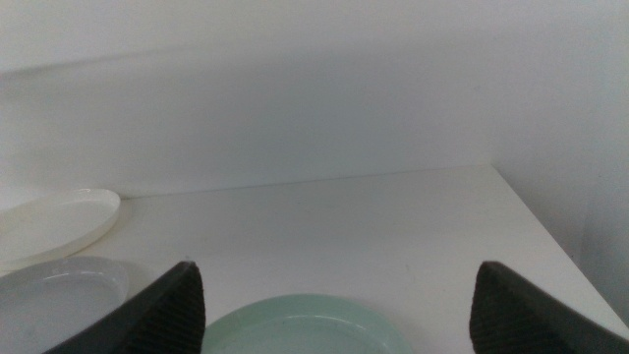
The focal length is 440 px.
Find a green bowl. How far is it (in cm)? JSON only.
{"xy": [306, 329], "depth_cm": 37.6}
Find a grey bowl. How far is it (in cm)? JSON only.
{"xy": [59, 294], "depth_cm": 46.7}
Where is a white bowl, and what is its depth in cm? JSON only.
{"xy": [54, 221], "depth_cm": 63.9}
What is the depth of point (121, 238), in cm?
57.2
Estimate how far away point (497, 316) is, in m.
0.104
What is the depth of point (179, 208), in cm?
63.5
